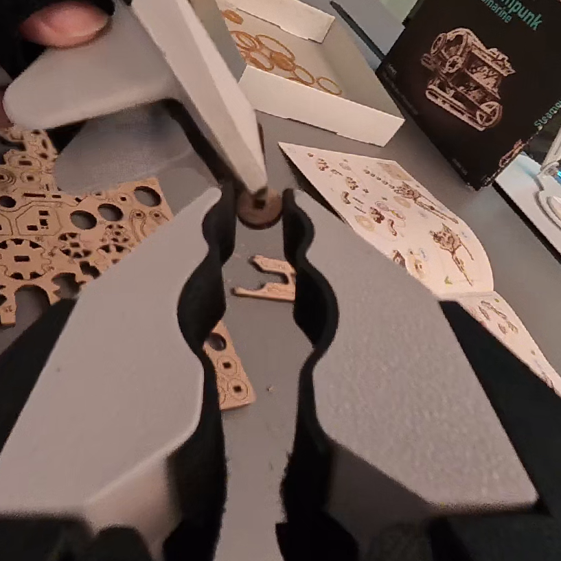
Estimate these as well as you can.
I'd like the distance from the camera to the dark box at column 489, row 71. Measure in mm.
That's 528 mm.
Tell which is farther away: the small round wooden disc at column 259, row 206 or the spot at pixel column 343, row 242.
The small round wooden disc at column 259, row 206 is further.
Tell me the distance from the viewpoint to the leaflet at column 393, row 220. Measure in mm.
It's 398 mm away.
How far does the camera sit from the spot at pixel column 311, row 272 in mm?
Roughly 103 mm.
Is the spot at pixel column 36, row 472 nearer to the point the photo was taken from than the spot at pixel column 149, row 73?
yes
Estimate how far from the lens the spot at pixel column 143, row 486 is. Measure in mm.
About 69 mm.
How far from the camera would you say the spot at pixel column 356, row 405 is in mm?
Somewhere near 78 mm.
